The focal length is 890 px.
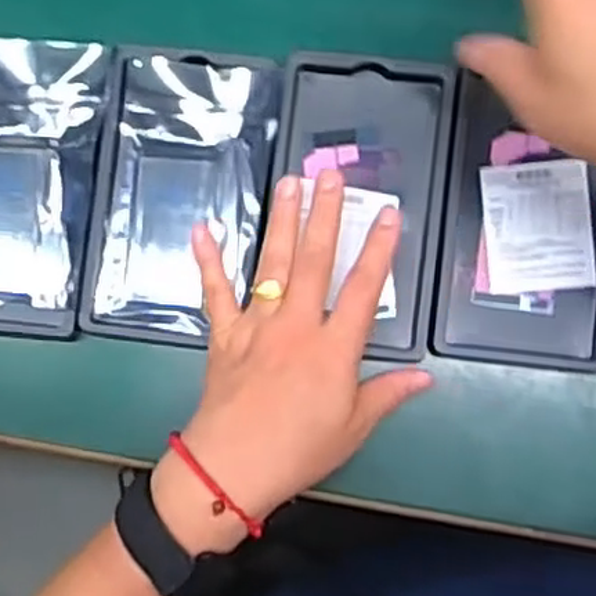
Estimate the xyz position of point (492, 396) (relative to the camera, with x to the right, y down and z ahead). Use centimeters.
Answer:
(10.4, 5.3, 48.0)

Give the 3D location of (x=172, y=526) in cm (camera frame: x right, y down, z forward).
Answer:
(-5.8, 10.6, 40.5)

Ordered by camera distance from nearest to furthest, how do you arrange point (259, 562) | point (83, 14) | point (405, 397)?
point (405, 397) → point (259, 562) → point (83, 14)

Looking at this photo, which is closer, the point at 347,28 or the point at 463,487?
the point at 463,487

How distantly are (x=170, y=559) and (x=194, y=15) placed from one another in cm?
33.2

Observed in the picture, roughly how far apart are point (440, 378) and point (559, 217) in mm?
108

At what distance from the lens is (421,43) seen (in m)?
0.523

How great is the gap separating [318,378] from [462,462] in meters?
0.111

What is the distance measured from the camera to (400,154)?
19.37 inches

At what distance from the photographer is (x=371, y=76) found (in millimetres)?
494

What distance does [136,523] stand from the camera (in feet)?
1.359

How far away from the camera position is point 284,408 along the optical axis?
16.17 inches

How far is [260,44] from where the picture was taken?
1.801 feet

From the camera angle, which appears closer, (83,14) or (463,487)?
(463,487)

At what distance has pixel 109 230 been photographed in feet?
1.603

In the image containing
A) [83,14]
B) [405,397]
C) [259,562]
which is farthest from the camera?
[83,14]

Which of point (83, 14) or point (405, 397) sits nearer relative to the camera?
point (405, 397)

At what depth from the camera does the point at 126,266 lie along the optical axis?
0.489 m

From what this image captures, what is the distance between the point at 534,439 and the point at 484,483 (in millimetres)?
36

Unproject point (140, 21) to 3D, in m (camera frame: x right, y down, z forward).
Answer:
(-0.100, -0.174, 0.565)

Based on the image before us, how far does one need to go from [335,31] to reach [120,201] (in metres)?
0.166

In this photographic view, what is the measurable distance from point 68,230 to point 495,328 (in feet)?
0.785

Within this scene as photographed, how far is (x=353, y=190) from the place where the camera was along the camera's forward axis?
1.607 feet
